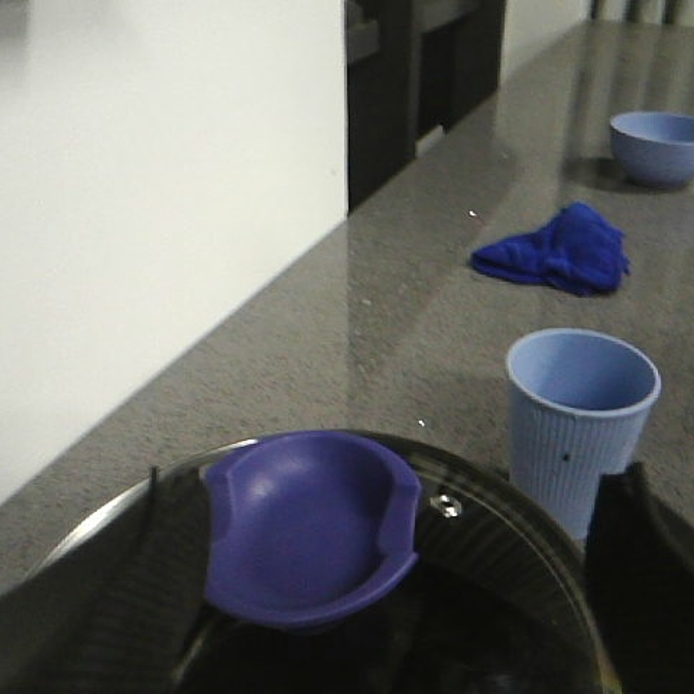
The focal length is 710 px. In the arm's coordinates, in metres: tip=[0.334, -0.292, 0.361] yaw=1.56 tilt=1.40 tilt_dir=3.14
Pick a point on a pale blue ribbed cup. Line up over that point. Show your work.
Pale blue ribbed cup: pixel (584, 389)
Spot straight below the gripper: below the picture
Offset right in the picture ≈ 0.112 m
Offset up in the picture ≈ 0.266 m
Picture right, in the arm's axes = (cos(yaw), sin(yaw)) = (cos(1.56), sin(1.56)) = (0.011, 1.000)
Picture up, in the arm's axes = (-sin(yaw), cos(yaw)) = (-1.000, 0.011)
Move = offset right × picture right + offset up × picture up = 0.112 × (0.011, 1.000) + 0.266 × (-1.000, 0.011) = (-0.265, 0.115) m
Target = tip + move = (0.334, -0.292) + (-0.265, 0.115) = (0.069, -0.177) m
Distance to move = √((-0.265)² + 0.115²) = 0.289 m
Lined up to begin with (within 0.02 m)? 0.289 ≥ 0.02, so no
